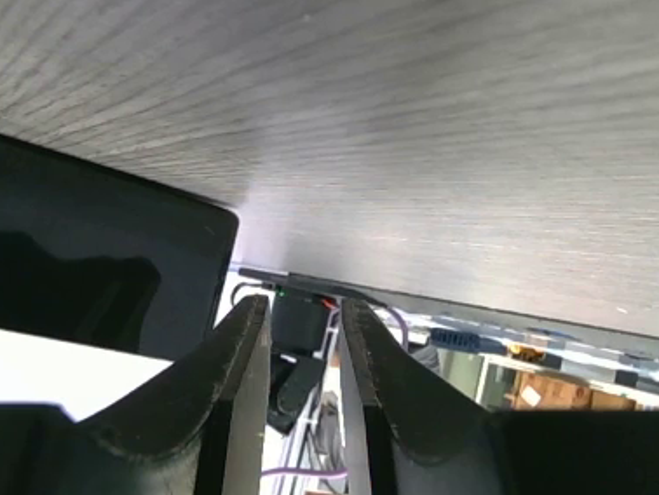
the point at 321,23 z-depth: 63 millimetres
nearer item, the point at 161,230 vs the point at 475,298: the point at 161,230
the point at 513,126 depth (from camera): 80 millimetres
the point at 290,328 camera range: 689 millimetres
depth of the point at 107,391: 920 millimetres
sensor-to-point at 373,478 distance: 72 millimetres
